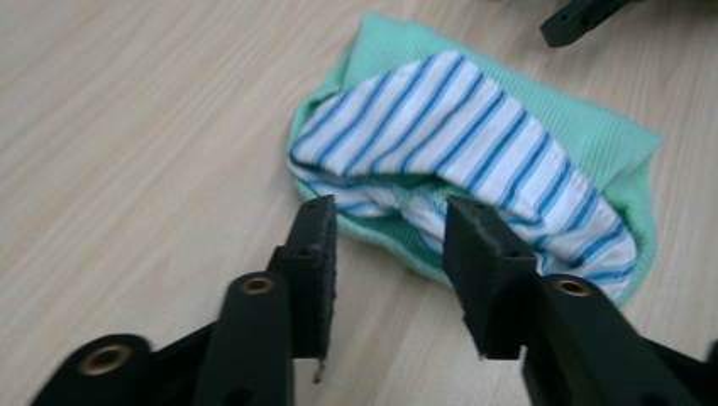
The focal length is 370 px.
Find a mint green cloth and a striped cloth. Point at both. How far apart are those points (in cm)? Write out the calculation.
Mint green cloth: pixel (608, 146), depth ~ 16.8 cm
Striped cloth: pixel (427, 126), depth ~ 16.4 cm
Offset across the image ~ 8.5 cm
Depth offset = 16.8 - 16.4 = 0.4 cm
Straight-line distance = sqrt(offset across the image**2 + depth offset**2) = sqrt(8.5**2 + 0.4**2) = 8.5 cm
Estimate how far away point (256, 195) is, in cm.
18.1
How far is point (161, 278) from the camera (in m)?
0.163
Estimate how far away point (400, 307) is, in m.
0.160
